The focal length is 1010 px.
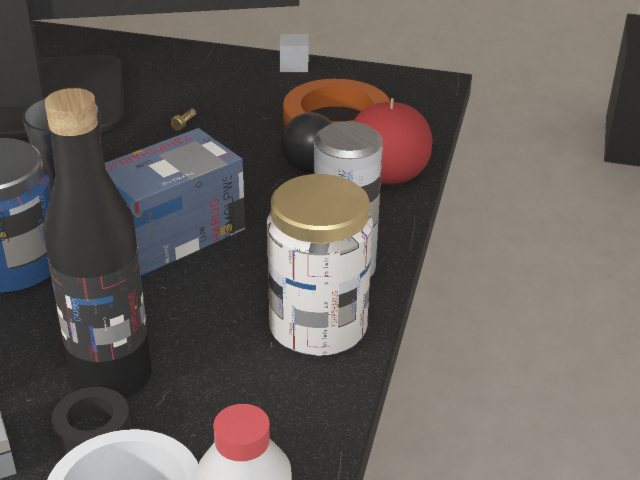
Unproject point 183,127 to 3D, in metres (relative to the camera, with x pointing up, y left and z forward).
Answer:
(0.116, 0.141, 1.043)

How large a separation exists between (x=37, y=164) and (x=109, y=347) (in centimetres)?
18.2

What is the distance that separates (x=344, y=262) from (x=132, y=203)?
194 mm

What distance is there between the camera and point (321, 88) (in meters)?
1.076

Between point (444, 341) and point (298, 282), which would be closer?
point (298, 282)

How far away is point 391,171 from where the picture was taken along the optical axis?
0.930 m

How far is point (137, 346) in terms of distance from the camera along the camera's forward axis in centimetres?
71.9

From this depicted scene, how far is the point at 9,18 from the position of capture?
1008 millimetres

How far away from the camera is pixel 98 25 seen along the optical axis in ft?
10.584

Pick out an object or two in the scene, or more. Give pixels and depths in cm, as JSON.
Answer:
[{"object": "bolt", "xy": [182, 120], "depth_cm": 103.9}, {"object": "jar", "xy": [319, 264], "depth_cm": 71.4}]

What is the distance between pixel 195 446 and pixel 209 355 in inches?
3.63

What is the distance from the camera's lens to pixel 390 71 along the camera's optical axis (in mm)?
1162

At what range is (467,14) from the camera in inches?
131.09

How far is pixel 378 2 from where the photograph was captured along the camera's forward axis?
340.1cm

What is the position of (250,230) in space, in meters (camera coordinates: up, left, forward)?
(0.009, 0.062, 0.905)

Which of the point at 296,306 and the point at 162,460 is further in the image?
the point at 296,306

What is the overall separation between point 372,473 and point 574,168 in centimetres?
114.7

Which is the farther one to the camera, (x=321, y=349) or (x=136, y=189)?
(x=136, y=189)
